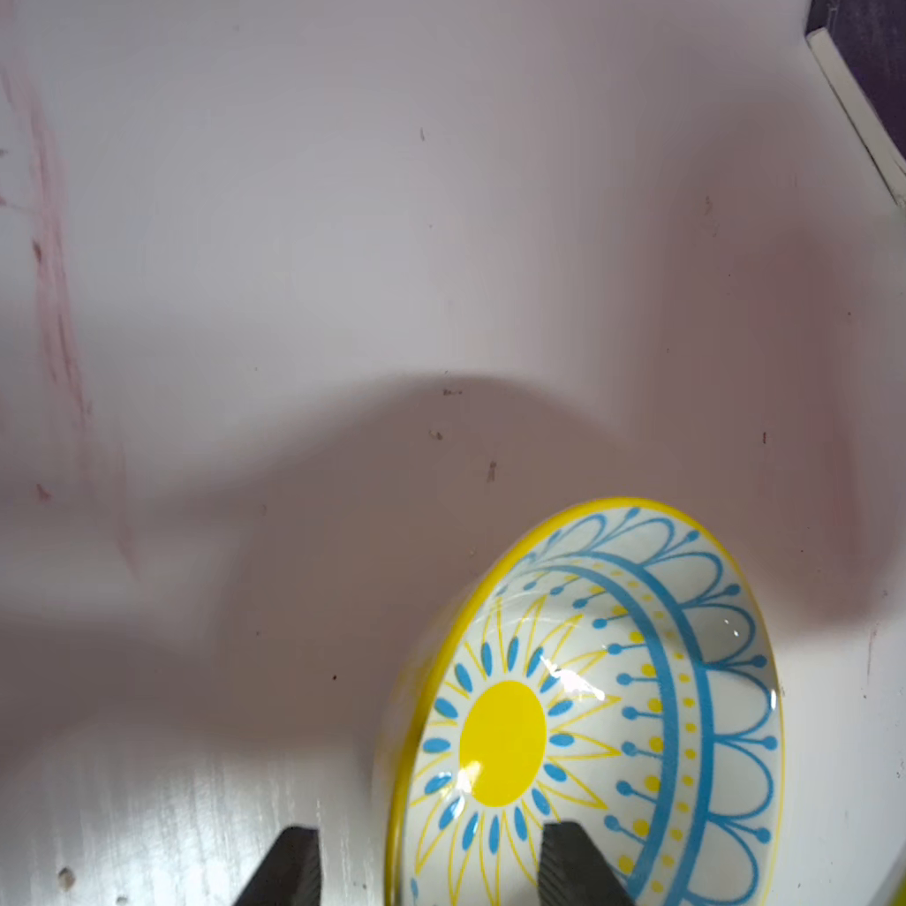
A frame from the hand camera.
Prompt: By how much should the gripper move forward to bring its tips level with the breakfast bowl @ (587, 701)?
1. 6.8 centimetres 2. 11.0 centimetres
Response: 1

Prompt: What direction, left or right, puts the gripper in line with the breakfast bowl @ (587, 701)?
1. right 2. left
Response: 1

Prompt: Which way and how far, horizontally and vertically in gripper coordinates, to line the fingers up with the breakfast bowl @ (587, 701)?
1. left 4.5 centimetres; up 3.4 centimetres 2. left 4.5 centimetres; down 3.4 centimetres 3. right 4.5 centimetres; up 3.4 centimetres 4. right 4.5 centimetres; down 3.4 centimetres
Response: 4

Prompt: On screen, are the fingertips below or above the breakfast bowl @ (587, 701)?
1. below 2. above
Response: 1

